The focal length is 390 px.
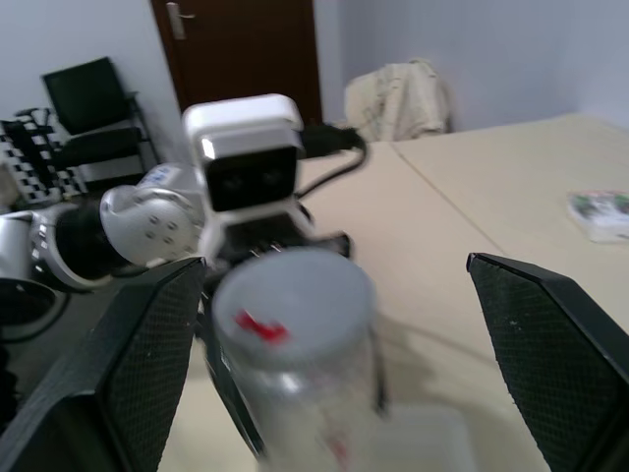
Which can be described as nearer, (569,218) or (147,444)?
(147,444)

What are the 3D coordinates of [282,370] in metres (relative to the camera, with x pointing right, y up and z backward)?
(-0.008, -0.036, -0.101)

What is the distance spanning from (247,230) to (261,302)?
80 mm

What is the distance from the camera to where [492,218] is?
18.57 inches

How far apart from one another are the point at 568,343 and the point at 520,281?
0.055 ft

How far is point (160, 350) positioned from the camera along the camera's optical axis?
2.83 inches

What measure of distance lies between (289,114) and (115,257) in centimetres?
17.9

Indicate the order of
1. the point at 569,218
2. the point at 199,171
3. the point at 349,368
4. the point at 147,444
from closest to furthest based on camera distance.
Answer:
the point at 147,444, the point at 349,368, the point at 199,171, the point at 569,218

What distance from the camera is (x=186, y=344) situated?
0.086m

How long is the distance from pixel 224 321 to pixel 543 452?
0.080 metres

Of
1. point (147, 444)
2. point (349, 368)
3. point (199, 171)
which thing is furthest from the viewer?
point (199, 171)

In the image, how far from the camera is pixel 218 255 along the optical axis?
0.189 m

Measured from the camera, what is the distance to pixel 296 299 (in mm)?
114

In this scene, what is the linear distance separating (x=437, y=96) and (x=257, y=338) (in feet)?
4.062

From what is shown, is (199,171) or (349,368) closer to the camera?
(349,368)

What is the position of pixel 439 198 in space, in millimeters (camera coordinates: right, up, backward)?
(175, 48, -529)

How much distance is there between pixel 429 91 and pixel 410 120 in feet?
0.324

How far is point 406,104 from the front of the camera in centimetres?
123.9

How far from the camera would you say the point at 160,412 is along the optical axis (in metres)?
0.071

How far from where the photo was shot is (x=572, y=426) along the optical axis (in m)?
0.064

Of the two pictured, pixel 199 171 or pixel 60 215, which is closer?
pixel 199 171

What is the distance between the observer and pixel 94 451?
2.18 inches

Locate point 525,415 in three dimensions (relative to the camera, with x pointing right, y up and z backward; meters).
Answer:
(0.043, -0.037, -0.077)
